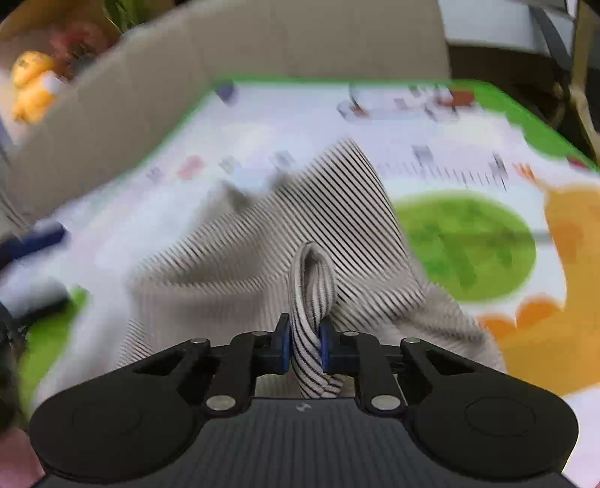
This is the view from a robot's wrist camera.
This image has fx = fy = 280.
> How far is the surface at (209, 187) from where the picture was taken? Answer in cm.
40.4 cm
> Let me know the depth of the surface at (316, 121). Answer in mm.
461 mm
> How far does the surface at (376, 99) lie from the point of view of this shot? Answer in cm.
46.2 cm
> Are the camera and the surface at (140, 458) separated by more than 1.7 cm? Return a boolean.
True
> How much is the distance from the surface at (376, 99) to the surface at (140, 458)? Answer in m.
0.566 m
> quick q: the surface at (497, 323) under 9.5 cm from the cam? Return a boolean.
False
